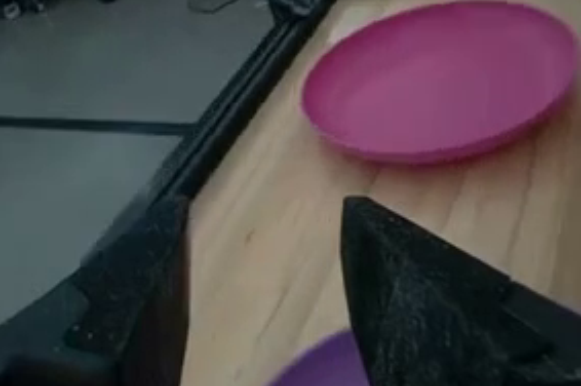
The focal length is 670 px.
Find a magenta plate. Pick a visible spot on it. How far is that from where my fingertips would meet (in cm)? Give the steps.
Where the fingertips would meet: pixel (277, 234), depth ≈ 11.0 cm
Magenta plate: pixel (446, 76), depth ≈ 51.0 cm
Forward = object depth − fingertip depth = 51.0 − 11.0 = 40.0 cm
Right of the fingertips ≈ 16.7 cm
Down from the fingertips ≈ -5.0 cm
Total distance = √(forward² + right² + down²) = √(40.0² + 16.7² + (-5.0)²) = 43.6 cm
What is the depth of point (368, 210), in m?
0.100
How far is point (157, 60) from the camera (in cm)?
286.8
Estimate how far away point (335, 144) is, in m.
0.459
